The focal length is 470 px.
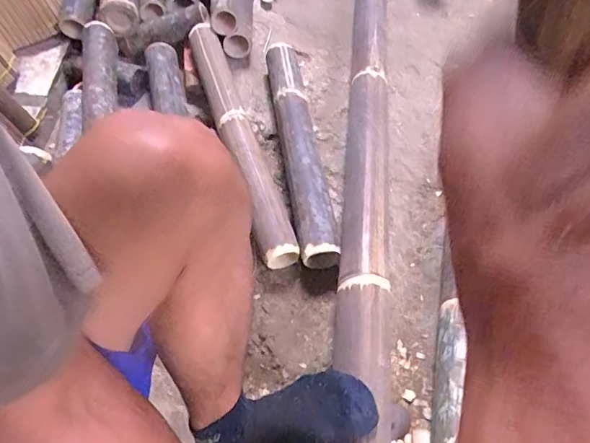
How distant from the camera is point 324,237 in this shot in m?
0.759

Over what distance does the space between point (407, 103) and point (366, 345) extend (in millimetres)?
621

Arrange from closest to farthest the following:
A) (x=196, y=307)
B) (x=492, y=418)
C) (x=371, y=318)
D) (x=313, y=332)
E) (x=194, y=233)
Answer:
(x=492, y=418)
(x=194, y=233)
(x=196, y=307)
(x=371, y=318)
(x=313, y=332)

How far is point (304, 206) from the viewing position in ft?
2.578

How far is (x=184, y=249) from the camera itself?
34.0 cm

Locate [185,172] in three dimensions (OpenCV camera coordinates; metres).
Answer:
(-0.071, -0.032, 0.301)

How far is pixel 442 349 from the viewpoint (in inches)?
26.32

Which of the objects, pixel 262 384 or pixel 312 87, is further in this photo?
pixel 312 87

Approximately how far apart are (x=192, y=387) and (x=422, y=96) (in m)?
0.793

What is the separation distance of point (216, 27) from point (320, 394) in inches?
31.68

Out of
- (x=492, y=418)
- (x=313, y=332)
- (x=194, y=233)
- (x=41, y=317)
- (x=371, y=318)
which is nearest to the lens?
(x=492, y=418)

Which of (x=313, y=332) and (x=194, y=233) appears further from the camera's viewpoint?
(x=313, y=332)

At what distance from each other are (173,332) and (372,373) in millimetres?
307

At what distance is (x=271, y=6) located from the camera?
1197 mm

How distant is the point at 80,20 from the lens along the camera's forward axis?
936mm

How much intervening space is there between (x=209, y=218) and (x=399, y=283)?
0.522m

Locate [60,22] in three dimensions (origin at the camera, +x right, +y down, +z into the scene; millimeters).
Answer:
(-476, -405, 945)

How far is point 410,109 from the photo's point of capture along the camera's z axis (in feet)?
3.449

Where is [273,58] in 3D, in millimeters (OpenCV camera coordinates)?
(-47, -359, 1029)

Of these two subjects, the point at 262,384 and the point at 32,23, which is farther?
the point at 32,23

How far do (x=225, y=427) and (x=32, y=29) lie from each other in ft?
2.859

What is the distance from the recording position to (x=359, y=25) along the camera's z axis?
3.954 ft

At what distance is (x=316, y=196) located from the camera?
803mm
